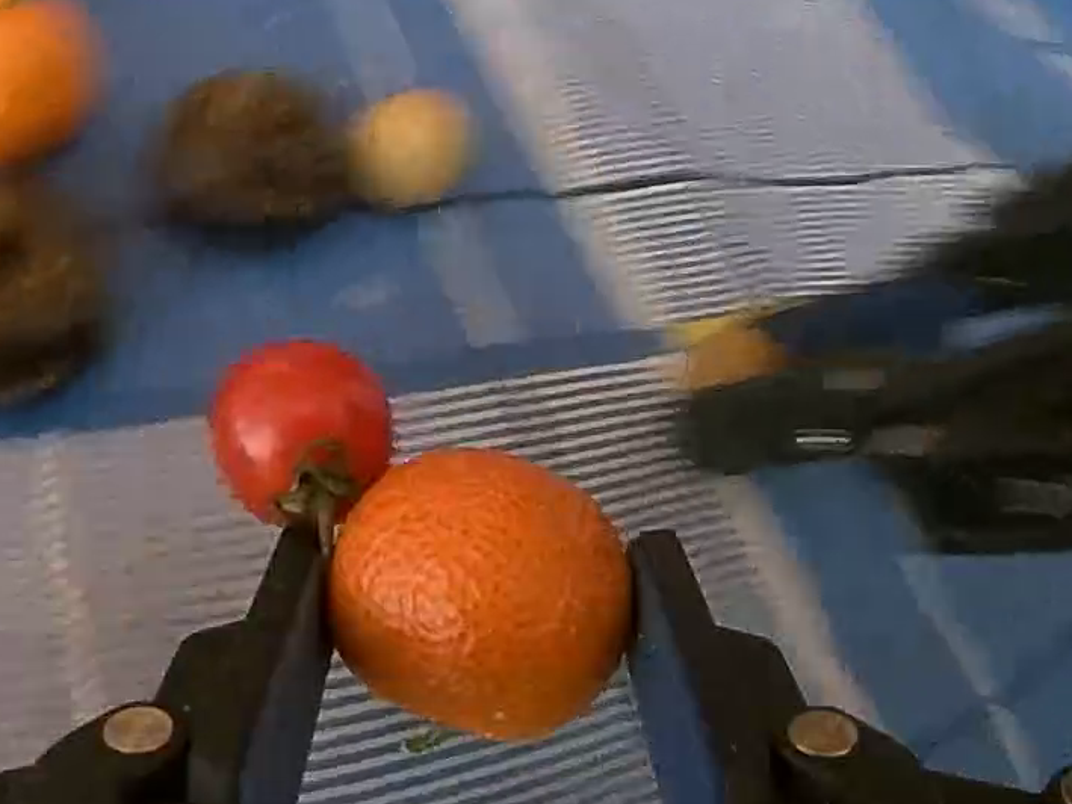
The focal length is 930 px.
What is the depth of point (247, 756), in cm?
7.6
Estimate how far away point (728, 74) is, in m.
0.289
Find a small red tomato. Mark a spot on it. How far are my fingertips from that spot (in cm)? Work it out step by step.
Where the fingertips would meet: pixel (473, 549), depth ≈ 13.1 cm
Small red tomato: pixel (303, 428), depth ≈ 12.6 cm
Ahead = object depth - fingertip depth = 12.6 - 13.1 = -0.5 cm
Right of the fingertips ≈ -2.3 cm
Down from the fingertips ≈ -1.8 cm
Total distance = sqrt(ahead^2 + right^2 + down^2) = sqrt((-0.5)^2 + (-2.3)^2 + (-1.8)^2) = 3.0 cm
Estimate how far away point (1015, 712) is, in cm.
17.2
